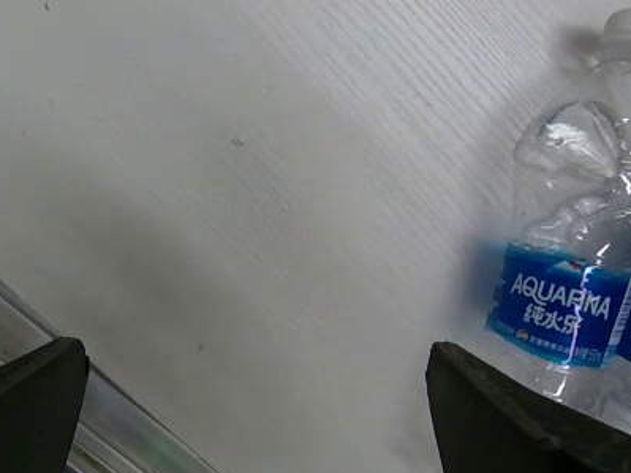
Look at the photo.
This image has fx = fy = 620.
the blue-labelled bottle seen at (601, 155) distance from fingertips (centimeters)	22.9
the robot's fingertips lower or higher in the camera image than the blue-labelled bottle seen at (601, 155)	lower
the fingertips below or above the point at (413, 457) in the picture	above
